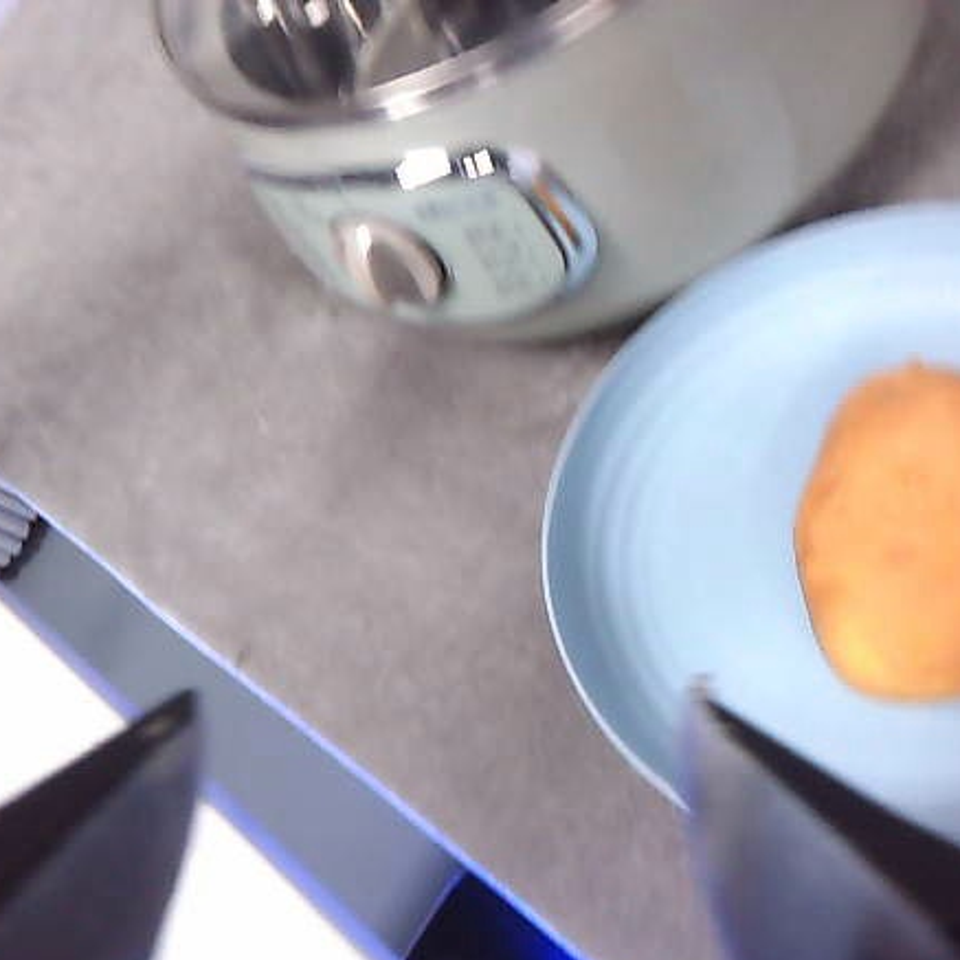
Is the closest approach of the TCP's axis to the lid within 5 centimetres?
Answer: nope
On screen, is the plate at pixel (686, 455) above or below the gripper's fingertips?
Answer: above
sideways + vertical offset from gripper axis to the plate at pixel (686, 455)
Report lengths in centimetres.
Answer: right 8.1 centimetres, down 2.5 centimetres
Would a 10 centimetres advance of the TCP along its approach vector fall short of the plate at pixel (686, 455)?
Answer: yep
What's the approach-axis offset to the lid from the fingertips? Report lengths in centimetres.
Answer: 26.9 centimetres
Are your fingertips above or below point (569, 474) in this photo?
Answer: below
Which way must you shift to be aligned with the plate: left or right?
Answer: right
